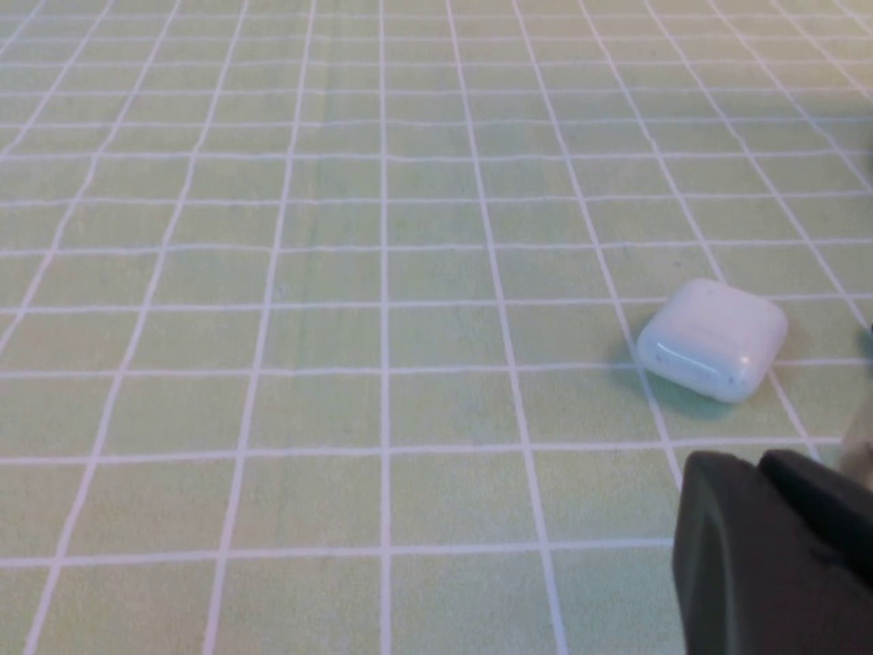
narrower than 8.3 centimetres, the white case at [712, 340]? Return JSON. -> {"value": true}
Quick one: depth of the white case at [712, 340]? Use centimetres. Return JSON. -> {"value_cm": 29.3}
